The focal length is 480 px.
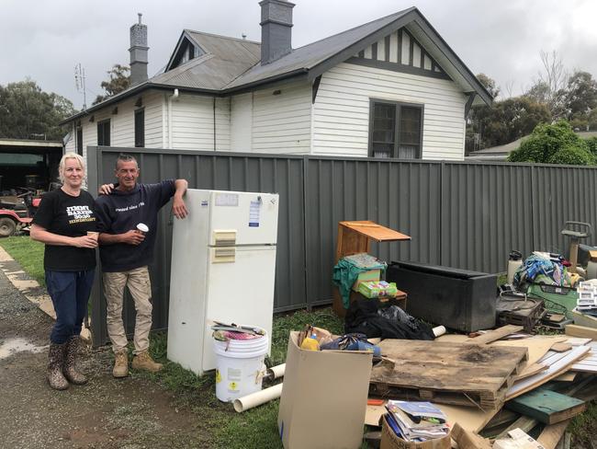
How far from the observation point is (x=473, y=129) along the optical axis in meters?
45.7

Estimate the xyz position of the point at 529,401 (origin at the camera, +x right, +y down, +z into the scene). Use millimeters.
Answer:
(1679, 1285, 3510)

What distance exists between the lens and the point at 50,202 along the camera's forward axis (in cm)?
361

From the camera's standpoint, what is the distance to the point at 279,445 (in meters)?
3.07

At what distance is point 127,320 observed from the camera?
15.7ft

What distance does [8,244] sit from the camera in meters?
11.9

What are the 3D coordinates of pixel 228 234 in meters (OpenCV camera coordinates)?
(-0.58, 0.08, 4.01)

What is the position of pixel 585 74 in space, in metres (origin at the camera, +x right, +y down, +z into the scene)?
(30.04, -15.62, 50.53)

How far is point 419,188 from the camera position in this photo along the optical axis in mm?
7195

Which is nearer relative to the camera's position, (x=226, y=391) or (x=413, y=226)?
(x=226, y=391)

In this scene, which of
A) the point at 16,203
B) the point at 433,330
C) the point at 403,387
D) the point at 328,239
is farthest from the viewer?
the point at 16,203

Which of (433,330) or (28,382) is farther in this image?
(433,330)

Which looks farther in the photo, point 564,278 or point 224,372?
point 564,278

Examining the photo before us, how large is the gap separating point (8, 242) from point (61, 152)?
11.3 m

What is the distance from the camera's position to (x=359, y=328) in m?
4.84

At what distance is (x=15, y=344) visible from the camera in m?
4.87

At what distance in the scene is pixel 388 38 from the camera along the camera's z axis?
1075cm

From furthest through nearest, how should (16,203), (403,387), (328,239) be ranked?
(16,203), (328,239), (403,387)

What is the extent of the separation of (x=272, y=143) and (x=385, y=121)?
2.63 m

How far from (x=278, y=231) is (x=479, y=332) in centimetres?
252

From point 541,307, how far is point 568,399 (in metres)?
2.56

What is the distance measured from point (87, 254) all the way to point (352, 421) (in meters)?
2.35

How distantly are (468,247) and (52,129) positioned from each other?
54388 mm
